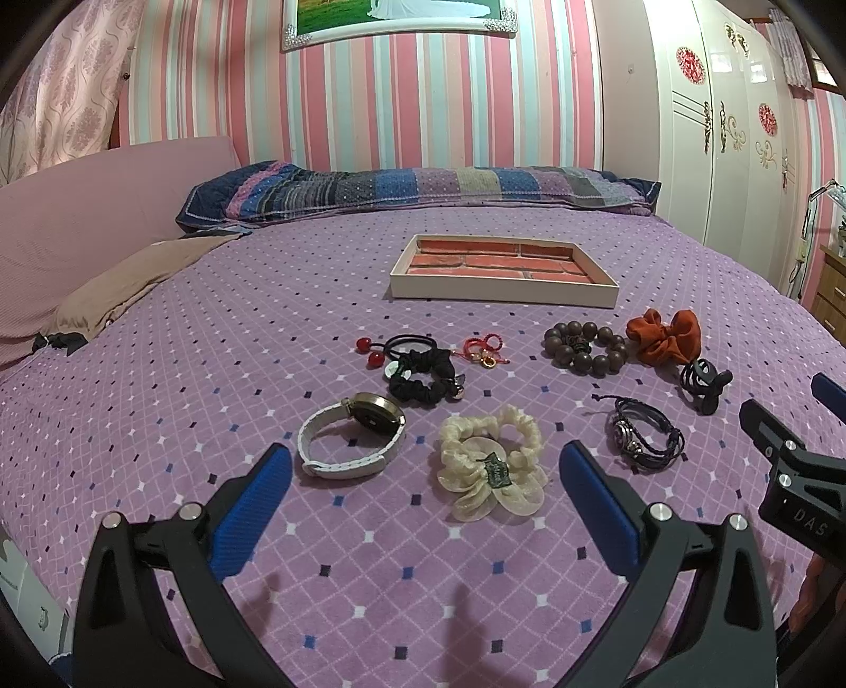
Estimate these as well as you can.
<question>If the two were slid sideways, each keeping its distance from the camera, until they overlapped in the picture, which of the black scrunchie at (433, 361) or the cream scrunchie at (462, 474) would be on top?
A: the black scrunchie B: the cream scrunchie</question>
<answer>B</answer>
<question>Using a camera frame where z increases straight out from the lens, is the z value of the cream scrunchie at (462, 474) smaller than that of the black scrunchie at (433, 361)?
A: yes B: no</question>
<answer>A</answer>
